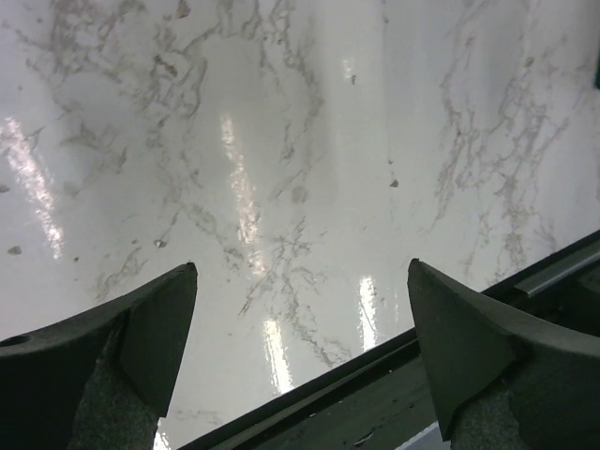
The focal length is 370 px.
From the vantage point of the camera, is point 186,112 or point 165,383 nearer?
point 165,383

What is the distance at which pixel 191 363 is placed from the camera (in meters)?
0.258

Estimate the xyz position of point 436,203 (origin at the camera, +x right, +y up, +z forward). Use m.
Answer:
(0.115, 0.020, 0.323)

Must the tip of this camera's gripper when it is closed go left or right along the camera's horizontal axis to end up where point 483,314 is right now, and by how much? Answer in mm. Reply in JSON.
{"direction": "right", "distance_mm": 46}

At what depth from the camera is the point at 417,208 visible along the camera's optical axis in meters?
0.313

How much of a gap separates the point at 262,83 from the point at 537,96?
0.276 metres

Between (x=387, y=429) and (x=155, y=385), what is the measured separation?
1.167 feet

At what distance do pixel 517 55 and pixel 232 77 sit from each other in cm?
25.4

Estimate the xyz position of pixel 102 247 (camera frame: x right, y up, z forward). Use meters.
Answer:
(-0.115, -0.012, 0.206)

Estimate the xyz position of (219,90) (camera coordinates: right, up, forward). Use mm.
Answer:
(-49, 78, 209)

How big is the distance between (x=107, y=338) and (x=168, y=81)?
0.155 metres

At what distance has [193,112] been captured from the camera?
206mm

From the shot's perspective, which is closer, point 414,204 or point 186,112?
point 186,112

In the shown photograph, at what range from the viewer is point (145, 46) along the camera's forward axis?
7.31 inches

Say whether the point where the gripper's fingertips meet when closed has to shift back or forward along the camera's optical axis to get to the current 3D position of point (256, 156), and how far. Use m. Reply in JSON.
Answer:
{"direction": "forward", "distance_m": 0.083}

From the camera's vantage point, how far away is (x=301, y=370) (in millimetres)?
310

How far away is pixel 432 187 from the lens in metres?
0.315

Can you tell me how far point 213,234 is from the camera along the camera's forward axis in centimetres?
23.5

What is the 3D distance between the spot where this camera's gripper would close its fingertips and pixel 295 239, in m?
0.117

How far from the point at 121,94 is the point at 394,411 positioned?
1.251ft

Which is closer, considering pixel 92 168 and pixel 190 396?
pixel 92 168

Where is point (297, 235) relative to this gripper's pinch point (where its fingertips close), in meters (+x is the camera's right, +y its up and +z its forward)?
(-0.004, 0.012, 0.116)

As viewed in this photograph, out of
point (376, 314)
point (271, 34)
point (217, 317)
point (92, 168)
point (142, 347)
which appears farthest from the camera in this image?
point (376, 314)

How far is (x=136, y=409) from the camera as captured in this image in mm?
97

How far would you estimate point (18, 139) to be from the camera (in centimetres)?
17.3

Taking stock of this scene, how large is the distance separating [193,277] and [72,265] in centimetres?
9.9

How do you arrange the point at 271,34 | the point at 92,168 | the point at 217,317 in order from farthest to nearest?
the point at 217,317 → the point at 271,34 → the point at 92,168
